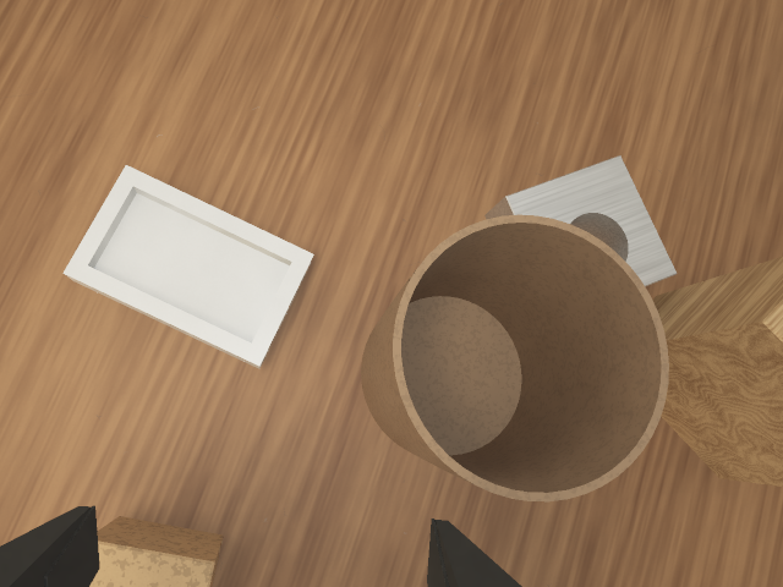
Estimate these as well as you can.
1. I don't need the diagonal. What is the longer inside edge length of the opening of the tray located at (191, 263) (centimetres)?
8
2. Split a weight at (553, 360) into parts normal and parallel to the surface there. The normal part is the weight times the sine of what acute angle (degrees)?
3
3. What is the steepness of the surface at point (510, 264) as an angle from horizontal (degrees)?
87
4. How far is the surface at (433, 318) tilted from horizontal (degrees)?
0
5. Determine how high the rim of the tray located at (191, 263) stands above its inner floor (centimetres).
1
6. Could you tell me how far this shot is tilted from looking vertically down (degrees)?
16
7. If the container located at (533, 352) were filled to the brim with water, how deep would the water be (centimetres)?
10
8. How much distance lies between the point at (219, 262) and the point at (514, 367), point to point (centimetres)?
15
